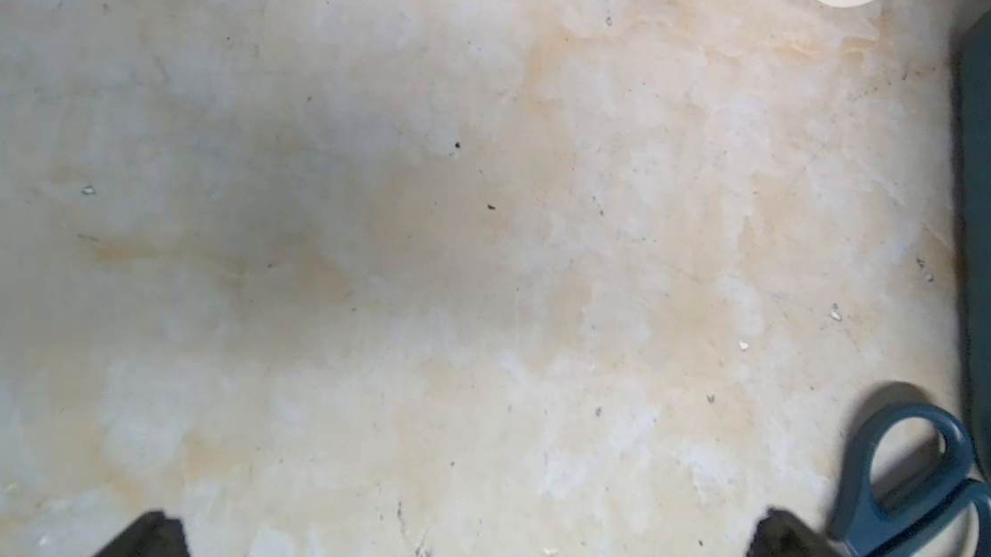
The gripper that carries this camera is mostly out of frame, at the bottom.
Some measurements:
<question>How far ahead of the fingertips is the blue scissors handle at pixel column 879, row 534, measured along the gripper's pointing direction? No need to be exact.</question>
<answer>Estimated 7 cm.</answer>
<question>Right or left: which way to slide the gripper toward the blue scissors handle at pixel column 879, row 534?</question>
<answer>For the blue scissors handle at pixel column 879, row 534, it's right.</answer>
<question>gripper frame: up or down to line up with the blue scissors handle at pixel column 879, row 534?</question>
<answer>For pointing at the blue scissors handle at pixel column 879, row 534, the required vertical shift in the tool frame is down.</answer>
